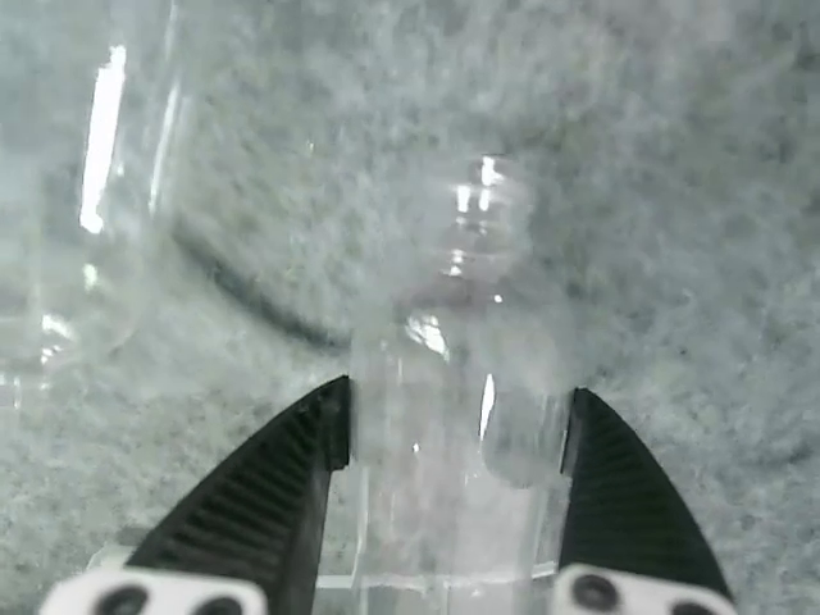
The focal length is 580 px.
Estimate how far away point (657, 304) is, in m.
0.13
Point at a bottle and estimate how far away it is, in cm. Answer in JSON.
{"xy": [491, 378], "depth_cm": 12.9}
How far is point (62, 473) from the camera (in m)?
0.16
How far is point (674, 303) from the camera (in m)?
0.12
